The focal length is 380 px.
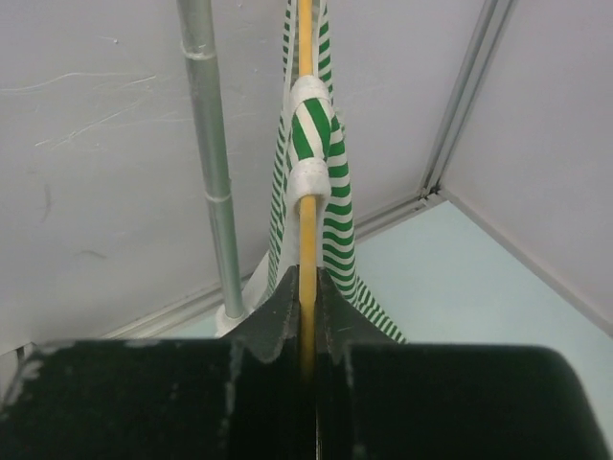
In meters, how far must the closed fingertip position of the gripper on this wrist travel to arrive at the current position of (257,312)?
0.053

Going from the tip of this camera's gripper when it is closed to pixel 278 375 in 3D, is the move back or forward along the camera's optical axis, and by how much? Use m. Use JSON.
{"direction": "back", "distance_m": 0.104}

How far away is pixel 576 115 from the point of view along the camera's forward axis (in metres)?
0.502

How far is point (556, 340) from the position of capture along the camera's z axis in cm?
54.0

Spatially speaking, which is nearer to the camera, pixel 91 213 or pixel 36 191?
pixel 36 191

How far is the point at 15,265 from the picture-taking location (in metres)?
0.407

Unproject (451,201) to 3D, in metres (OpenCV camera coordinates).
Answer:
(0.276, -0.060, 0.732)

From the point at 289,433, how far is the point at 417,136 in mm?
648

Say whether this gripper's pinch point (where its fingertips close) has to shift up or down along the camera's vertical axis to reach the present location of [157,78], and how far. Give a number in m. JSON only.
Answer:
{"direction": "up", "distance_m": 0.165}

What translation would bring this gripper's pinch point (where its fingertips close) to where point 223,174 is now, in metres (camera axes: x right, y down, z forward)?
(-0.071, -0.065, 0.162)

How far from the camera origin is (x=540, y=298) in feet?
1.927

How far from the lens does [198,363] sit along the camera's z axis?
3.4cm

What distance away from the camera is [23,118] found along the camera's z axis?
319 millimetres

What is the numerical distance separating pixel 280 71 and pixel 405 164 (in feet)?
1.133

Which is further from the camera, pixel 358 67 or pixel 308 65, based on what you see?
pixel 358 67

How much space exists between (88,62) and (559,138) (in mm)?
589

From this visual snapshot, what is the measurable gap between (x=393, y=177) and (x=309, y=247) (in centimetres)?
61.0

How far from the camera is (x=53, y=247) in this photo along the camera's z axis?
1.369 feet

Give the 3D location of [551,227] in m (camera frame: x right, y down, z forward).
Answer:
(0.386, -0.007, 0.595)

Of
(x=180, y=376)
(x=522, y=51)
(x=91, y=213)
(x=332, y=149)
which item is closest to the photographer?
(x=180, y=376)

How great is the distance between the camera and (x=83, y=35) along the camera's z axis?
303 millimetres

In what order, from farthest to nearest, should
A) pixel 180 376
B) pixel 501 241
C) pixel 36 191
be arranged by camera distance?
pixel 501 241 → pixel 36 191 → pixel 180 376

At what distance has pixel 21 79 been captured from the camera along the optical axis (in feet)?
0.985

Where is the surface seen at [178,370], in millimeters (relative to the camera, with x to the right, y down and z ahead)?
(-12, 12, 33)

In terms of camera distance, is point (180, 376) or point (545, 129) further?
point (545, 129)

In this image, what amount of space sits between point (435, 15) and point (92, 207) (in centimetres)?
48.8

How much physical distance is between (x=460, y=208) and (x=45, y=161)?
2.139 feet
